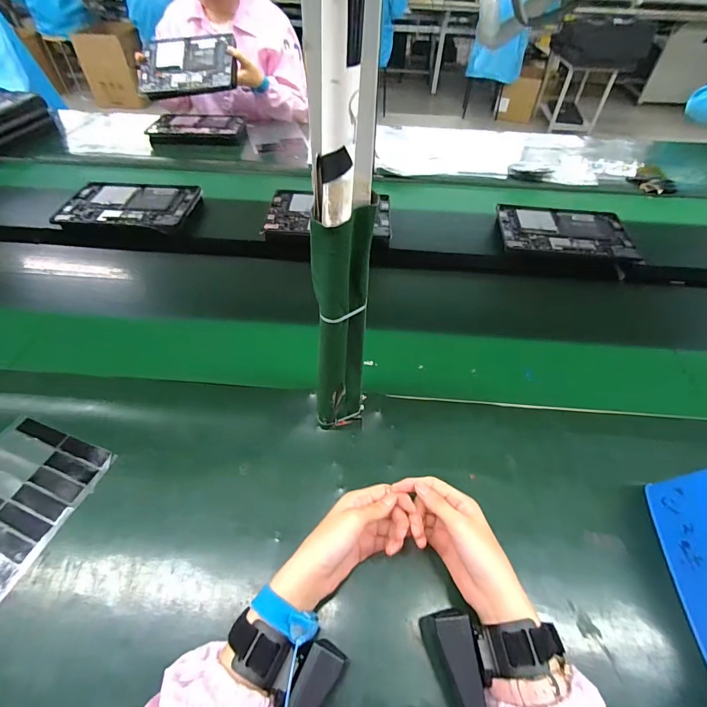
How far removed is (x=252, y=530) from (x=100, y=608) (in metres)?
0.155

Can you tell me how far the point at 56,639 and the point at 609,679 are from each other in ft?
1.678

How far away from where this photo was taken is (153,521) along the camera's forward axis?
41.2 cm

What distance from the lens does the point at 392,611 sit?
14.56 inches

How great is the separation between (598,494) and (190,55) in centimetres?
125.4

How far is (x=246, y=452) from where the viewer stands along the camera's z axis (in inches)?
17.95

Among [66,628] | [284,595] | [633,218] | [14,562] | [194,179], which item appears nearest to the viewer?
[284,595]

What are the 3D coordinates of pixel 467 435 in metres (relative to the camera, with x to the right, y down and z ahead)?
(0.148, 0.107, 0.487)

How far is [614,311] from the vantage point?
2.398ft

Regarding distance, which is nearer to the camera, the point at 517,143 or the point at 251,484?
the point at 251,484

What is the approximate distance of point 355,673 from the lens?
1.112 feet

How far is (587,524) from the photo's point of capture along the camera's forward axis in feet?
1.393

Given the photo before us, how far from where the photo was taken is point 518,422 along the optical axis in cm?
49.7

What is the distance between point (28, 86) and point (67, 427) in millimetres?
1189

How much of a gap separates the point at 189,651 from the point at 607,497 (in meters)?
0.474

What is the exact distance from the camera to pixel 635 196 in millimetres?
864

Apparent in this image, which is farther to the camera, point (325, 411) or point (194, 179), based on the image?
point (194, 179)

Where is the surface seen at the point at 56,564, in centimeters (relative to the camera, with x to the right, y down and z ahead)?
(-31.0, 22.0, 39.0)

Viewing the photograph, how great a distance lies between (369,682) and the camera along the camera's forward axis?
33.5 cm

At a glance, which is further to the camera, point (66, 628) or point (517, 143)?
point (517, 143)

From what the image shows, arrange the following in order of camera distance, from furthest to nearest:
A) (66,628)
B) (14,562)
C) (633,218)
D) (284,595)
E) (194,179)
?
(194,179)
(633,218)
(14,562)
(66,628)
(284,595)

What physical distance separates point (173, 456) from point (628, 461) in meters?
0.567

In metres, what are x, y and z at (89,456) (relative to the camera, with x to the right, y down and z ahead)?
(-0.325, 0.127, 0.460)
